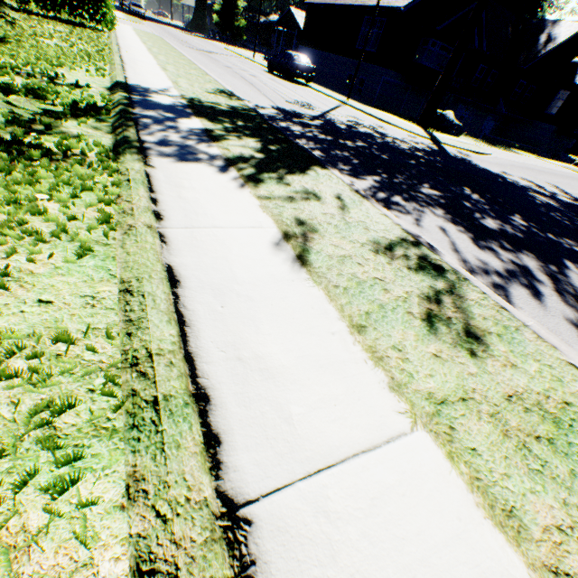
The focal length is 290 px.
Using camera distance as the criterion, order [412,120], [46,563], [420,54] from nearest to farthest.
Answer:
[46,563]
[412,120]
[420,54]

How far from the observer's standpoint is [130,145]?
3.87 meters

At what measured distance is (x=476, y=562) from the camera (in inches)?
49.2

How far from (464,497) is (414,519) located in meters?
0.33

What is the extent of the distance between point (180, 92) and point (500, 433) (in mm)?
9203

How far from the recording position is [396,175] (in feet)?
22.3

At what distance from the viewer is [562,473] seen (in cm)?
168

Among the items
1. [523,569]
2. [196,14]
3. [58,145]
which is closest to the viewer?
[523,569]

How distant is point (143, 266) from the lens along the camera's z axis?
2135mm

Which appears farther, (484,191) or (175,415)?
(484,191)

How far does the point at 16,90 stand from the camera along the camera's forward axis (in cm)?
467

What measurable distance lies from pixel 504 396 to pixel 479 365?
0.26 m

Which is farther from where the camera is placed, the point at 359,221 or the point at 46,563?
the point at 359,221

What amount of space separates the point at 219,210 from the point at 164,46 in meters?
19.8

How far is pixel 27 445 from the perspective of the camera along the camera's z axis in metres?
1.25

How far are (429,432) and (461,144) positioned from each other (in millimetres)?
18468

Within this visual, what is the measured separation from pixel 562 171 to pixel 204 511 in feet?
90.2

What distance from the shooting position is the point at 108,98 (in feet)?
18.0

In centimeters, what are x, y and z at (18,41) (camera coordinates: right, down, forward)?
(-714, -655, 763)

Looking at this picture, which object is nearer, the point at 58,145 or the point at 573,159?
the point at 58,145

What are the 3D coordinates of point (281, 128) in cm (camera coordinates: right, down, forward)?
(-20, -427, 771)

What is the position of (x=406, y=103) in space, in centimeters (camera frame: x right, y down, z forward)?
(1072, -1689, 2630)

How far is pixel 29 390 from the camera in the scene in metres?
1.40
